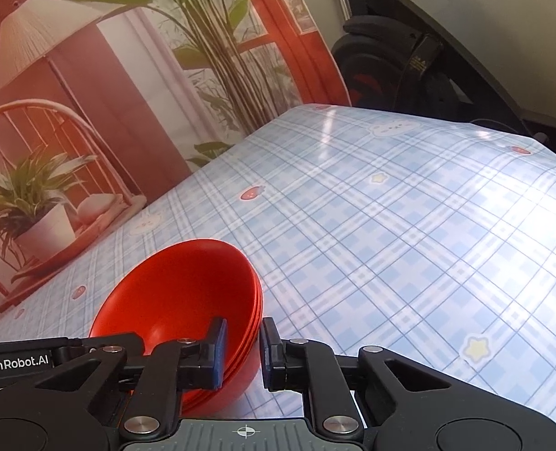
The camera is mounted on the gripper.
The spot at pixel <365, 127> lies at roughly 406 millimetres from the camera.
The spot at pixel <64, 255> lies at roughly 623 millimetres from the camera.
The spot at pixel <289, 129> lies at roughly 498 millimetres from the camera.
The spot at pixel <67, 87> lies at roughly 500 millimetres from the camera.
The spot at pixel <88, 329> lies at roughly 330 millimetres from the camera.
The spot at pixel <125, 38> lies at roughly 511 millimetres from the camera.
